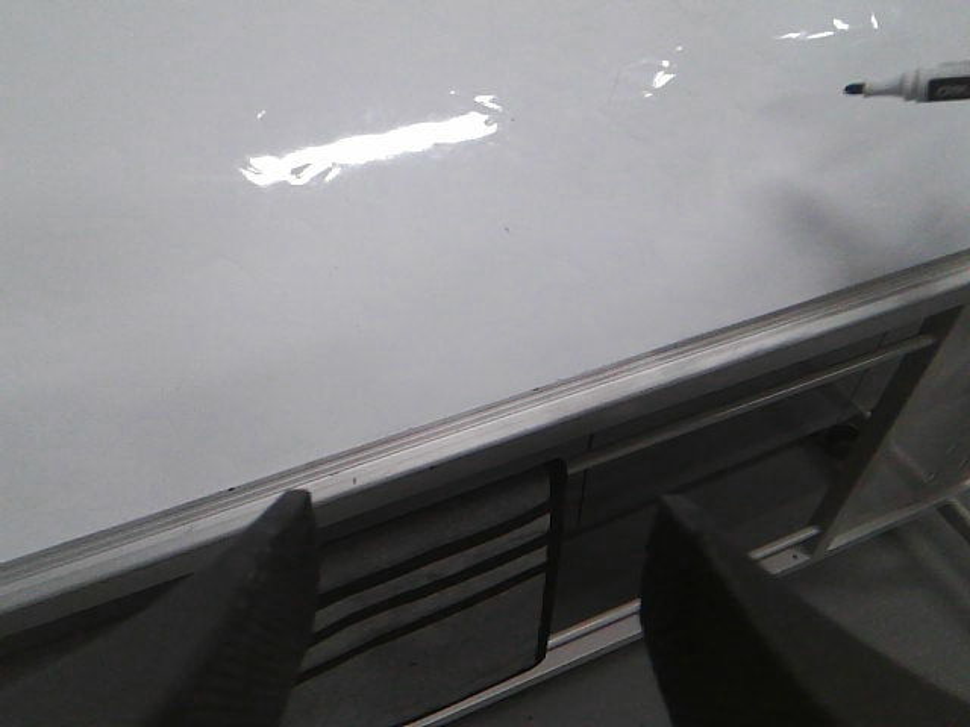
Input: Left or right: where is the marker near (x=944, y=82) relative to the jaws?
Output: right
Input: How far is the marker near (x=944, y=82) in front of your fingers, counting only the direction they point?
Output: approx. 7.5 in
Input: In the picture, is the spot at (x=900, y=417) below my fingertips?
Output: no
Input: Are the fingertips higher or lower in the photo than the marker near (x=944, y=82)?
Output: lower
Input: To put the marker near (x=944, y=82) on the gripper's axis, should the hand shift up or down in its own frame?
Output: up
